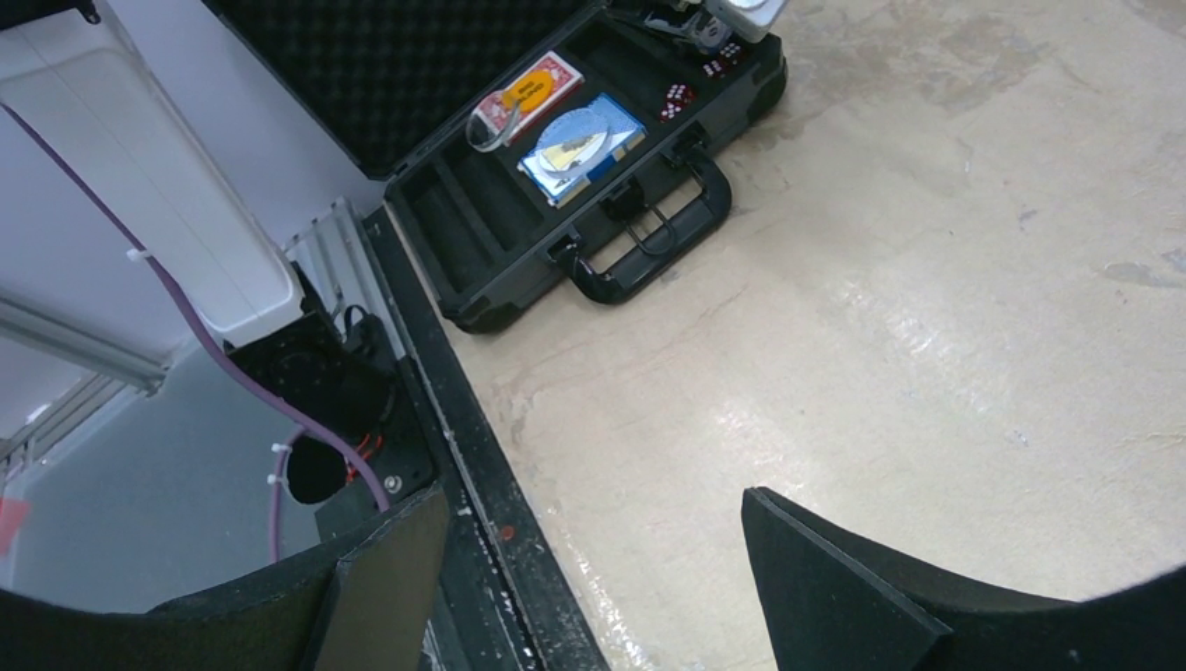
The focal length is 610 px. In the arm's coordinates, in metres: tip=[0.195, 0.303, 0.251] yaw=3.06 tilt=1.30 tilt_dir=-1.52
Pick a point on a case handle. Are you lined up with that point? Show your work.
Case handle: at (607, 287)
Where the gripper would land if lowered straight down: (776, 609)
Gap right in the image ≈ -0.087 m
Gap up in the image ≈ 0.227 m
Image right, in the arm's axes = (cos(yaw), sin(yaw)) = (cos(3.06), sin(3.06)) = (-0.997, 0.082)
Image up, in the arm's axes = (-sin(yaw), cos(yaw)) = (-0.082, -0.997)
Move = gap right * image right + gap up * image up = -0.087 * (-0.997, 0.082) + 0.227 * (-0.082, -0.997) = (0.068, -0.233) m
Goal = tip + move = (0.195, 0.303) + (0.068, -0.233) = (0.263, 0.070) m
Distance to move = sqrt(0.068^2 + (-0.233)^2) = 0.243 m
Lined up (within 0.02 m)? 0.243 >= 0.02, so no
